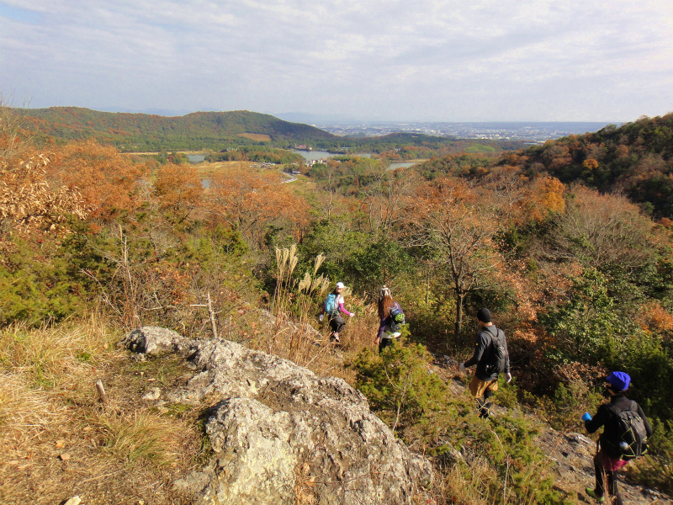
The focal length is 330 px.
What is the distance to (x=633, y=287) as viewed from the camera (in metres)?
10.1

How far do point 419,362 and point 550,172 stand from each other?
2150 inches

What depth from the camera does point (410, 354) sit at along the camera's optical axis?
3166mm

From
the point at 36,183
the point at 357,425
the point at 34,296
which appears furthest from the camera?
the point at 36,183

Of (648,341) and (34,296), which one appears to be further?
(648,341)

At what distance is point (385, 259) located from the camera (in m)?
9.89

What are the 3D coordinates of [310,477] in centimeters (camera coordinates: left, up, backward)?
(16, -139, -206)

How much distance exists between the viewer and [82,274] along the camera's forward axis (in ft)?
17.8

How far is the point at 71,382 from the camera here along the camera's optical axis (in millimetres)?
2264

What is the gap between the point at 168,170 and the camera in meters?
26.3

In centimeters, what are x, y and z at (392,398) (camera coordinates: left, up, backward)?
(-53, -138, -314)

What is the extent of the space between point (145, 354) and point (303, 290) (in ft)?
9.31

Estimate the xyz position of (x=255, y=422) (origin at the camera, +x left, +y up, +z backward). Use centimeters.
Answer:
(52, -110, -214)

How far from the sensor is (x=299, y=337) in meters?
3.79

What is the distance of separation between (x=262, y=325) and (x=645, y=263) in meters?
15.4

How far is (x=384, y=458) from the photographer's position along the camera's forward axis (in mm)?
2338

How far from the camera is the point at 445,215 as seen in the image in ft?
30.1

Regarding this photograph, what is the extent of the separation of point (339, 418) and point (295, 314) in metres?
1.91

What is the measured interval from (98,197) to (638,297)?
2440 cm

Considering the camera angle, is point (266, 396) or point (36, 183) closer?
point (266, 396)

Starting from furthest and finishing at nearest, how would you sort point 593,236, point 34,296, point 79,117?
point 79,117 > point 593,236 > point 34,296

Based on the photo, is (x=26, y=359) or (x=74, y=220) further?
(x=74, y=220)

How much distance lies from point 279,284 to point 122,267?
2.66 m
